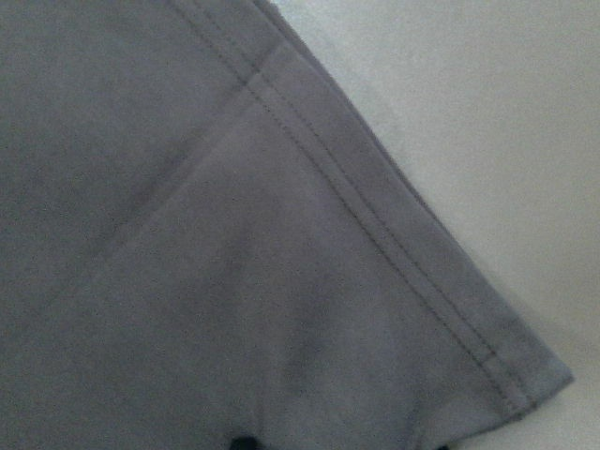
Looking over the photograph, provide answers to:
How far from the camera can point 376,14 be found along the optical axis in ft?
0.51

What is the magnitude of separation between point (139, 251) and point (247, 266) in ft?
0.12

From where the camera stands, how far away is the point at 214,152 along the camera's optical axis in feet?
0.49

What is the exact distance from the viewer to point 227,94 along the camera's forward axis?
0.504 ft

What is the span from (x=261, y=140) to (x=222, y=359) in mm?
76

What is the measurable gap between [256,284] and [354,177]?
0.164 feet

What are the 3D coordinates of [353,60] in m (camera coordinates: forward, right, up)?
(0.155, 0.019, 0.058)

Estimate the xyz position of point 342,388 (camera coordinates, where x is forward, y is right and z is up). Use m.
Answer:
(0.144, 0.014, -0.055)

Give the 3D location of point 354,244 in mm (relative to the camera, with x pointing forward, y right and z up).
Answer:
(148, 18, -7)

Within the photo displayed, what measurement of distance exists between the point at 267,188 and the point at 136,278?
0.06 metres

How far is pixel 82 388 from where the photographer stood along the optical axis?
0.15 m

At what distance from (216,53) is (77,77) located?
0.05m

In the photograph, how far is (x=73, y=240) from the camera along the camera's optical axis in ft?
0.50

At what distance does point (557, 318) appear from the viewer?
146mm

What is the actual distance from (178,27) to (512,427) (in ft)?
0.59

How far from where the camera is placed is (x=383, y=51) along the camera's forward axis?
0.509 ft

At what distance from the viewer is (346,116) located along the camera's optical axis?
0.15 metres

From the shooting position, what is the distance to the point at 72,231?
0.15 meters
